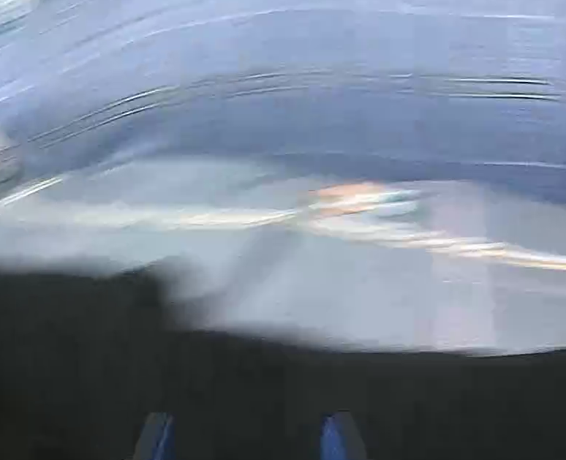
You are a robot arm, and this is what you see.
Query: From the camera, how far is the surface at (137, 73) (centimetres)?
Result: about 47.2 centimetres
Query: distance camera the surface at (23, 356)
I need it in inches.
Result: about 8.0 inches
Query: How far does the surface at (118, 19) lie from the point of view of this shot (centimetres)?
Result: about 46.1 centimetres
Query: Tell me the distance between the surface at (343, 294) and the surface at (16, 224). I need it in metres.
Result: about 0.334 metres
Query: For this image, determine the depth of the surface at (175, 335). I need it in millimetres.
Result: about 209 millimetres
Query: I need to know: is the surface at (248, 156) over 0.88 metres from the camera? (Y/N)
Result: N
